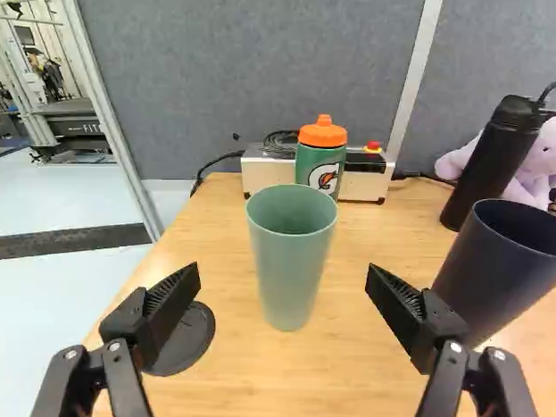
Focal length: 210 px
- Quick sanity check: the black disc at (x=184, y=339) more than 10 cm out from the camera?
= Yes
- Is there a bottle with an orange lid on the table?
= Yes, there is.
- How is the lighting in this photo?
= The scene is brightly and fairly evenly lit.
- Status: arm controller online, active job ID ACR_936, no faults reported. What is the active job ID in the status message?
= The active job ID is ACR_936.
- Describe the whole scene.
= A gripper with two black fingers reaches over a light wooden table holding several cups and bottles. Behind the table are grey padded panels, and a plush toy sits on the right. Some exercise equipment can be seen in the background on the left.
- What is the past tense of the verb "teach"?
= Taught.
